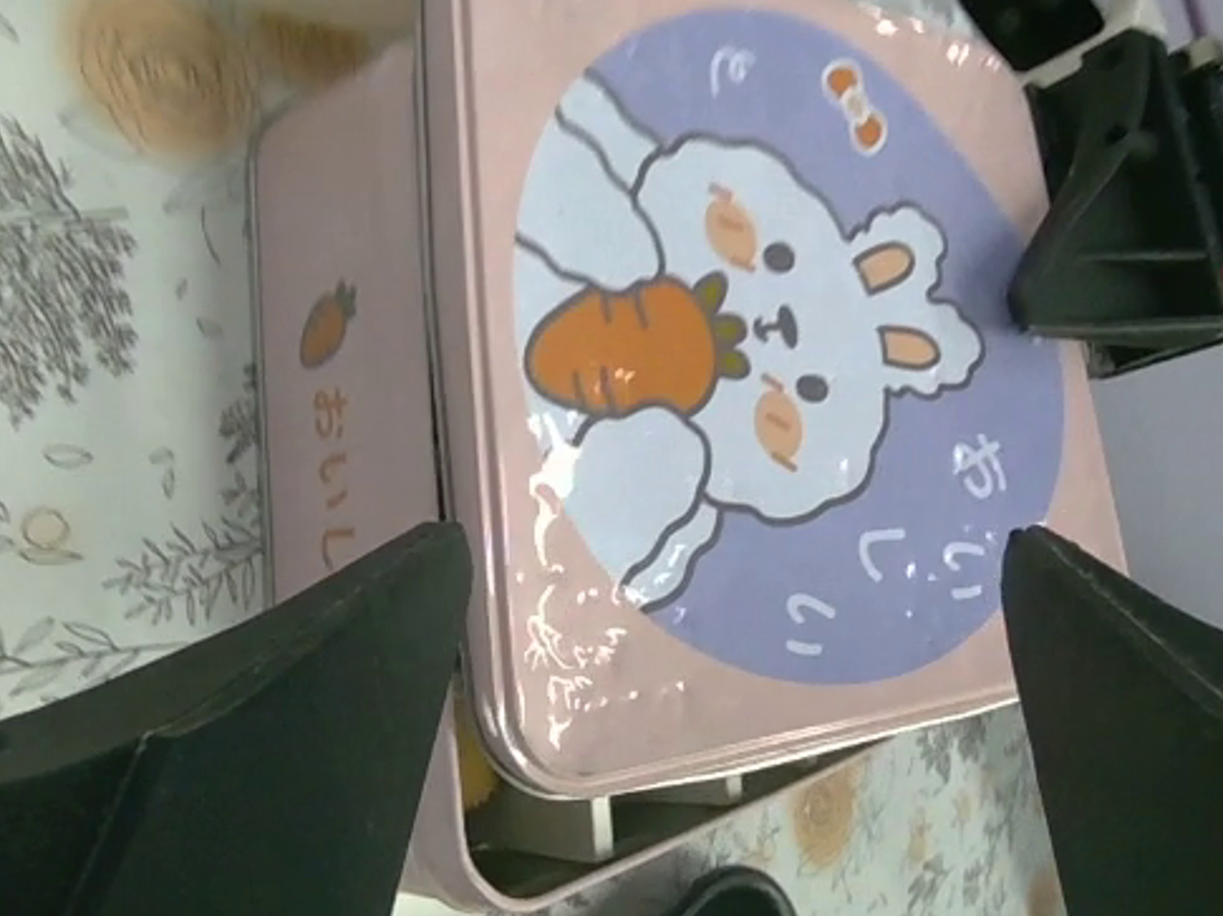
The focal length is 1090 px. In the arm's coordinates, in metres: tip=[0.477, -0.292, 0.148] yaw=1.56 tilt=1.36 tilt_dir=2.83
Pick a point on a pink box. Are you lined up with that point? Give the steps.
Pink box: at (646, 218)
Going straight down, the gripper lands at: (208, 618)
Gap right in the image ~ 0.040 m
Gap up in the image ~ 0.085 m
Image right, in the arm's axes = (cos(yaw), sin(yaw)) = (cos(1.56), sin(1.56)) = (0.011, 1.000)
Image up, in the arm's axes = (-sin(yaw), cos(yaw)) = (-1.000, 0.011)
Move = gap right * image right + gap up * image up = 0.040 * (0.011, 1.000) + 0.085 * (-1.000, 0.011) = (-0.085, 0.041) m
Target = tip + move = (0.477, -0.292) + (-0.085, 0.041) = (0.392, -0.251) m
Length of the move = sqrt((-0.085)**2 + 0.041**2) = 0.094 m
Lined up (within 0.02 m)? 0.094 >= 0.02, so no
